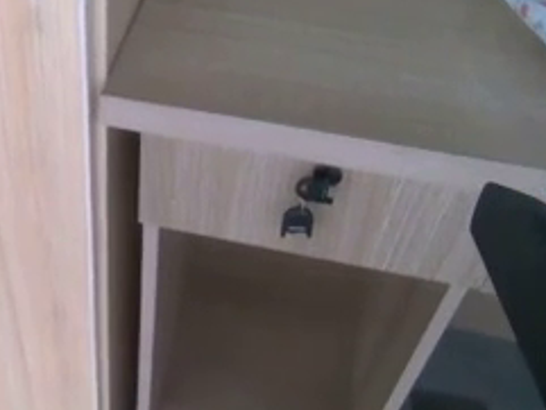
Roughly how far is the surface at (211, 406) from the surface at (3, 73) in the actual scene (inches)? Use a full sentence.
The surface at (211, 406) and the surface at (3, 73) are 24.2 inches apart.
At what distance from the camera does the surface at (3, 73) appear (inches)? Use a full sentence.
Along the camera's viewing axis, the surface at (3, 73) is 20.8 inches out.
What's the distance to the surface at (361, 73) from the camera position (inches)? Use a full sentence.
The distance from the camera to the surface at (361, 73) comes out to 23.6 inches.
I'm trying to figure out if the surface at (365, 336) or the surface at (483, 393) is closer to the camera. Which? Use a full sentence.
Of the surface at (365, 336) and the surface at (483, 393), the shallower in depth is the surface at (365, 336).
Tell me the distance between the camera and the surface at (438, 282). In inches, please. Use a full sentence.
From where the picture was taken, the surface at (438, 282) is about 28.6 inches away.
